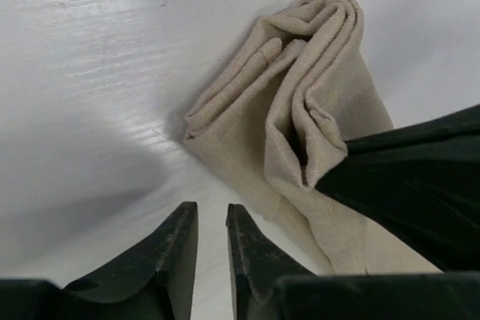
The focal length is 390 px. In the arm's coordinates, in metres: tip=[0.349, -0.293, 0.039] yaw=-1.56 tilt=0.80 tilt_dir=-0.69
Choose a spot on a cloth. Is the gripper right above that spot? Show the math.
Cloth: at (270, 125)
Spot straight below the gripper: (179, 189)
Offset right in the image ≈ 0.019 m
Offset up in the image ≈ 0.031 m
Image right, in the arm's axes = (cos(yaw), sin(yaw)) = (cos(-1.56), sin(-1.56)) = (0.011, -1.000)
Image up, in the arm's axes = (-sin(yaw), cos(yaw)) = (1.000, 0.011)
Move = offset right × image right + offset up × image up = 0.019 × (0.011, -1.000) + 0.031 × (1.000, 0.011) = (0.031, -0.019) m
Target = tip + move = (0.349, -0.293) + (0.031, -0.019) = (0.380, -0.312) m
Length of the move = √(0.031² + (-0.019)²) = 0.036 m
Lined up (within 0.02 m)? 0.036 ≥ 0.02, so no
